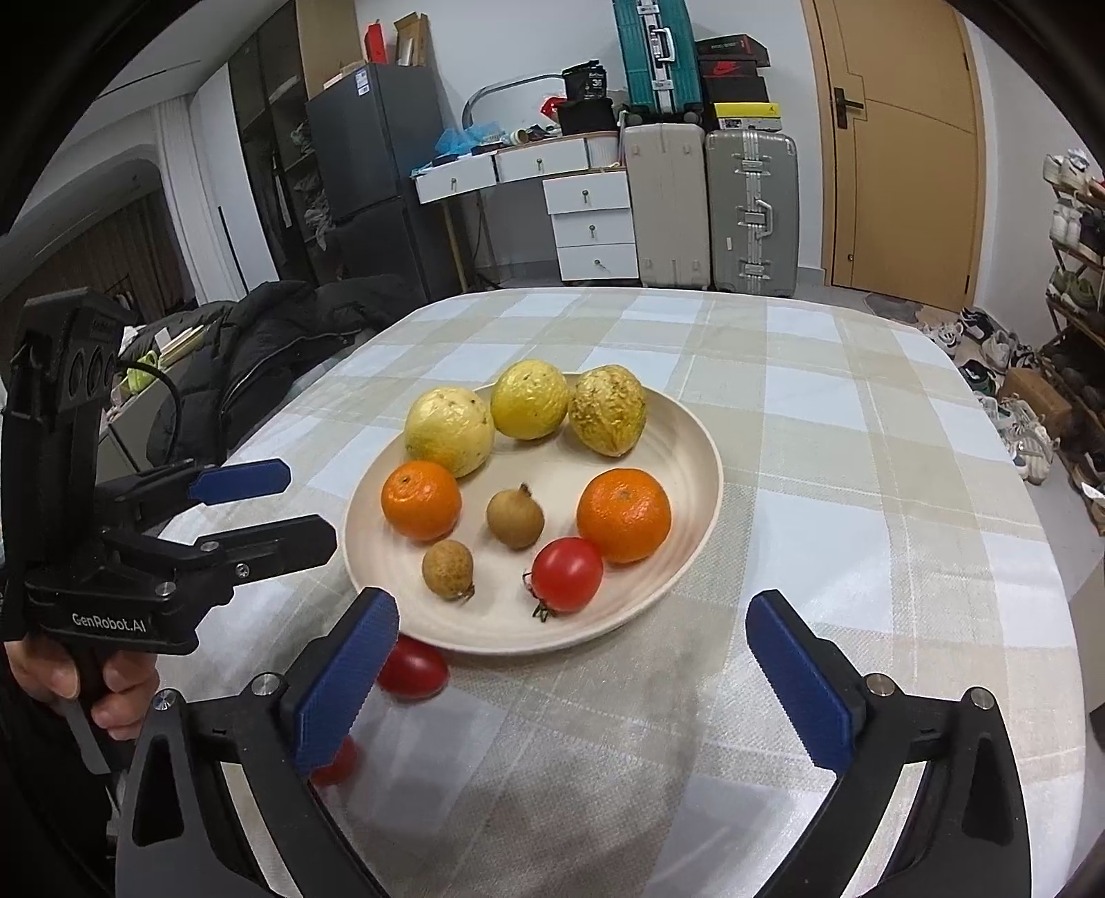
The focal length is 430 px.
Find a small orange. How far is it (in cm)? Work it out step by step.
Location: (623, 512)
Edges: (591, 480), (658, 547)
Size in pixels = sqrt((658 - 591)^2 + (547 - 480)^2) = 95 px
Physical size: about 4.0 cm
Depth = focal length * physical size / size in pixels = 430 * 4.0 / 95 = 18.1 cm
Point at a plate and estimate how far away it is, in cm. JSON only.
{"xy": [496, 622], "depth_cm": 17.2}
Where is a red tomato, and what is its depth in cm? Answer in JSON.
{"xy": [416, 671], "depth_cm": 14.2}
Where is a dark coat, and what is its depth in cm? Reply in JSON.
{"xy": [289, 325], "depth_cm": 63.9}
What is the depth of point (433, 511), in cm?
19.7
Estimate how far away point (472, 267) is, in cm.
208.1
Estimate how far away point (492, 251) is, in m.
2.052
